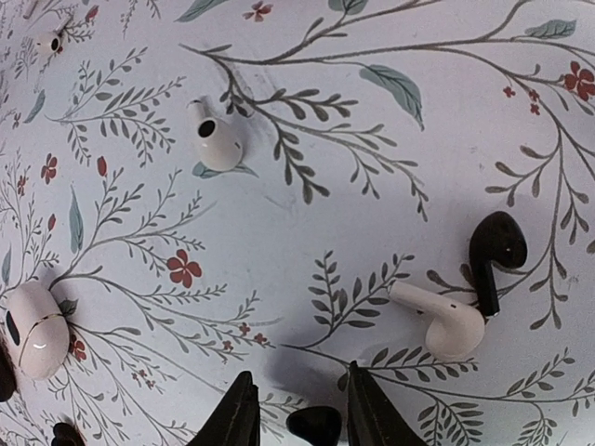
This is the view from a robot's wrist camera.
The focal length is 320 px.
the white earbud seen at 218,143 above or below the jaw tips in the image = Above.
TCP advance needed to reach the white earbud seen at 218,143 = 3.0cm.
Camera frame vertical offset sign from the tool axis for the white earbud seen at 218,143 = Up.
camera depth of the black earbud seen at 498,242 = 7.4cm.
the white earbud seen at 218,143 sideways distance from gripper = Left by 2.5cm.
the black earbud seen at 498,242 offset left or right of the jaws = Right by 5.3cm.
